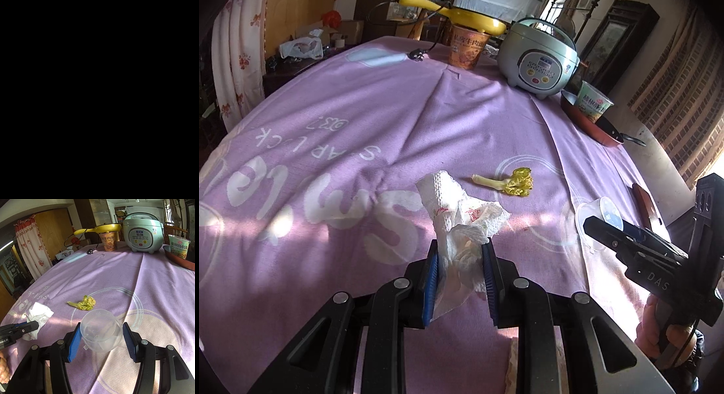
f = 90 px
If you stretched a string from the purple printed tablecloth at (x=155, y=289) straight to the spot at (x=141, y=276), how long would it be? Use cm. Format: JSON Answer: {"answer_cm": 6.4}
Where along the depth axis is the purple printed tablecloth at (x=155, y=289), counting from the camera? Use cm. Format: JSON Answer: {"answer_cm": 19.5}
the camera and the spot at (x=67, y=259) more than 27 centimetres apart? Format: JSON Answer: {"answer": true}
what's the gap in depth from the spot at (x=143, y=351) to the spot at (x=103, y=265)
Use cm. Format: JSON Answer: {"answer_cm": 27.4}
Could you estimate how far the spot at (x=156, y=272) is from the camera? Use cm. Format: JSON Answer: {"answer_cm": 24.4}
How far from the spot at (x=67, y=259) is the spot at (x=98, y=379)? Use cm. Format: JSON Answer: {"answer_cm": 62.8}
